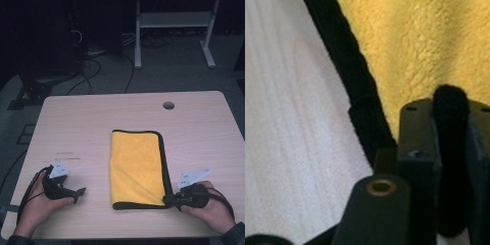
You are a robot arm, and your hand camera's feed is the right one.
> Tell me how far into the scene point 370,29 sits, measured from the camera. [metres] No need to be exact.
About 0.15 metres
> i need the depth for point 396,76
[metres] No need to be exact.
About 0.13 metres
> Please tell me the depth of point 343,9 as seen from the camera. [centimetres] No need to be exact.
About 16 centimetres
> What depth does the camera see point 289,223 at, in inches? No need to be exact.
About 5 inches
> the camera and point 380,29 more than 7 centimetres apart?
Yes
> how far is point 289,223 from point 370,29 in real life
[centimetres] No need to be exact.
About 8 centimetres
